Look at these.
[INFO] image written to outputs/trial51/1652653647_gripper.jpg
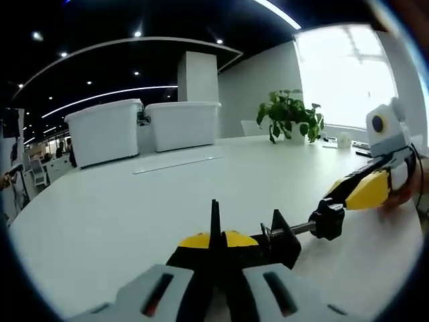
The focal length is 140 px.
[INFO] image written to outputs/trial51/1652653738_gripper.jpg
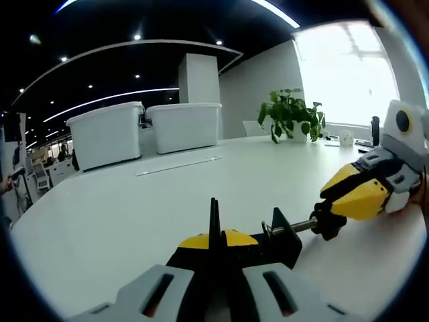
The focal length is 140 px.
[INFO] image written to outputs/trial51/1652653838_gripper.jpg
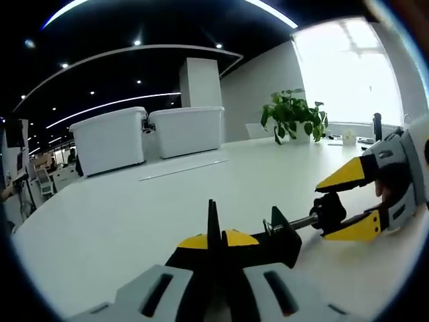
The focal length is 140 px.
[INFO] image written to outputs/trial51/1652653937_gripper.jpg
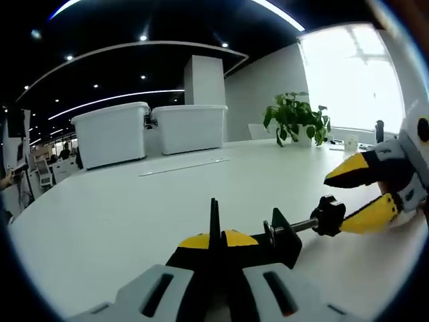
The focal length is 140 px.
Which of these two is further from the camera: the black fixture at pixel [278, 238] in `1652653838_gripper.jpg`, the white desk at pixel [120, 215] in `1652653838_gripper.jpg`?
The white desk is more distant.
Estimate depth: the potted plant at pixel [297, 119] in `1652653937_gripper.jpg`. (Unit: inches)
Maybe 25.1 inches.
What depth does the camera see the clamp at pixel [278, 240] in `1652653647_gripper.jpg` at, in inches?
Around 3.4 inches.
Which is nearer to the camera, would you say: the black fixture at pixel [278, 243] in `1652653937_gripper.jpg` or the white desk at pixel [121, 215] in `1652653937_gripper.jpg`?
The black fixture is in front.
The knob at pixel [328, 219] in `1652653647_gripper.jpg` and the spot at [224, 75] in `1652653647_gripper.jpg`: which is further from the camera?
It would be the spot at [224, 75] in `1652653647_gripper.jpg`.
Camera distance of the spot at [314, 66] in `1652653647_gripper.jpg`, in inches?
Around 64.1 inches.
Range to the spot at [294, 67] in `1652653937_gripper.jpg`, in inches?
The depth is 81.2 inches.
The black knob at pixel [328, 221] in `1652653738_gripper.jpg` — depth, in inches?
Its depth is about 3.2 inches.
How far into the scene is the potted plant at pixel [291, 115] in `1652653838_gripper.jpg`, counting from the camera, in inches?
Around 25.8 inches.
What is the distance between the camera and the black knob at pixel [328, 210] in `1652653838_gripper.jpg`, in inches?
The depth is 3.3 inches.
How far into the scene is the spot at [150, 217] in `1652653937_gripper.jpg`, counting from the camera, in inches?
Its depth is about 6.5 inches.
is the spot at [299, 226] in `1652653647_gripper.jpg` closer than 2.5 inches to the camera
nope
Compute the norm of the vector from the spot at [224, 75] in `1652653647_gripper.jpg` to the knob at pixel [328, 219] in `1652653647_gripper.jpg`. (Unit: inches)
191.5 inches
